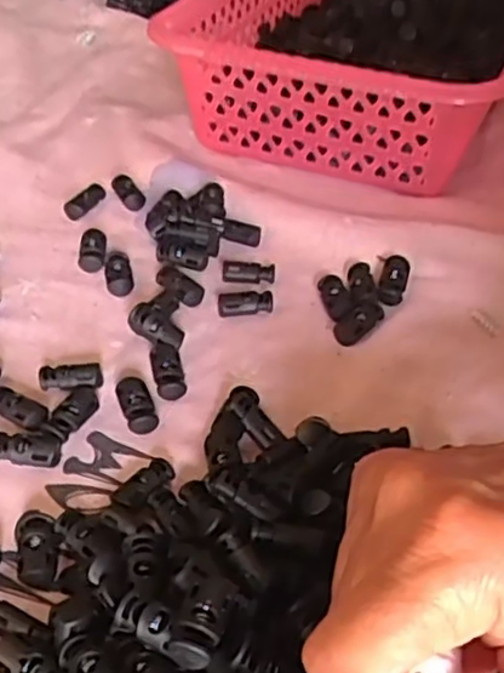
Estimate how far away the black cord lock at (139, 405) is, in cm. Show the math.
Edge pixels: (126, 376), (148, 434)
Real size ≈ 2.7 cm
Size in pixels = √((148 - 126)² + (434 - 376)²) = 62 px
Focal length ≈ 760 px
Distance = focal length × real size / size in pixels = 760 × 2.7 / 62 = 33.1 cm
